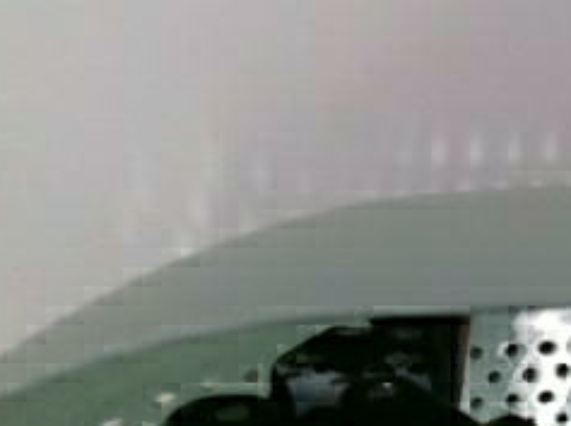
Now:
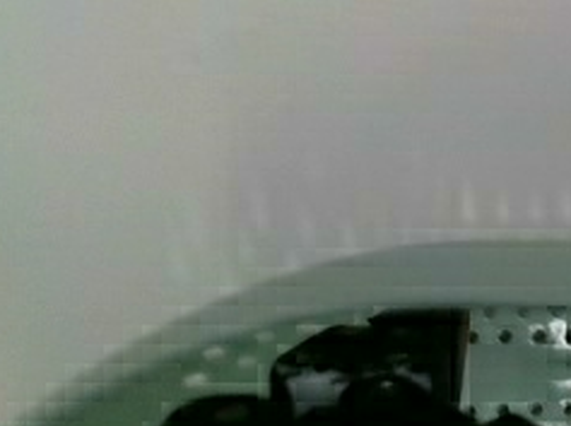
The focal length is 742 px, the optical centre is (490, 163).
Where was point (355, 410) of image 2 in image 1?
on the gripper
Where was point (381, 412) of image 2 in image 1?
on the gripper
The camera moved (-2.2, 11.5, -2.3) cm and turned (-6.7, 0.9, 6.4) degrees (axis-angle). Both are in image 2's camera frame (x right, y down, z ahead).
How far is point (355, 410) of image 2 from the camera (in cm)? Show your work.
In image 1: it moves with the camera, so can't triangulate
Depth by eye ≈ 10.1 cm
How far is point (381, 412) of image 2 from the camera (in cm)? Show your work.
In image 1: it moves with the camera, so can't triangulate
Depth by eye ≈ 9.7 cm
